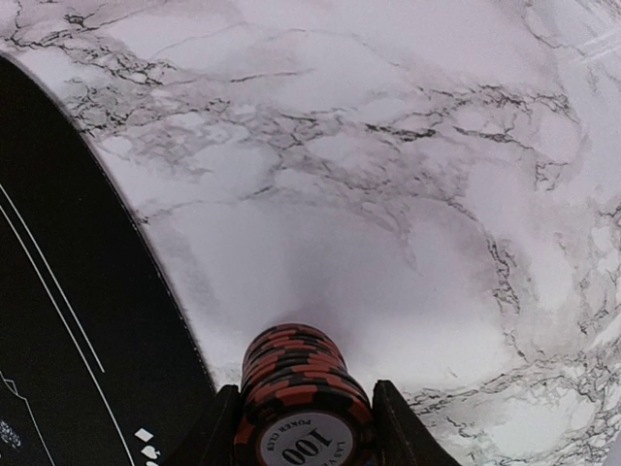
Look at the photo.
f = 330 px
As far as I can tell, the surface at column 439, row 328 is 13.3 cm from the camera.
As far as I can tell, the surface at column 341, row 406 is 7.8 cm from the camera.
As far as I can tell, the surface at column 333, row 236 is 12.6 cm from the camera.
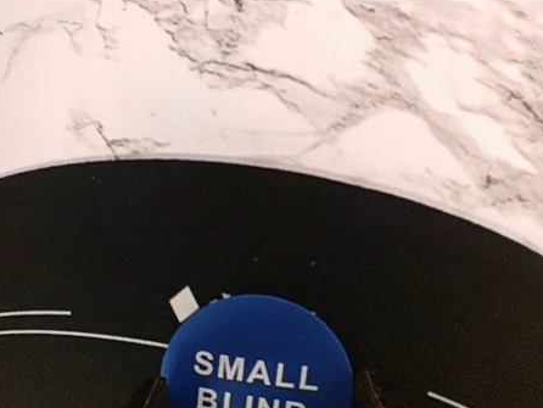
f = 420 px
As far as I can tell, the surface at column 275, row 246 is 10.7 cm from the camera.
As far as I can tell, the surface at column 266, row 3 is 12.5 cm from the camera.
As far as I can tell, the surface at column 522, row 355 is 9.4 cm from the camera.
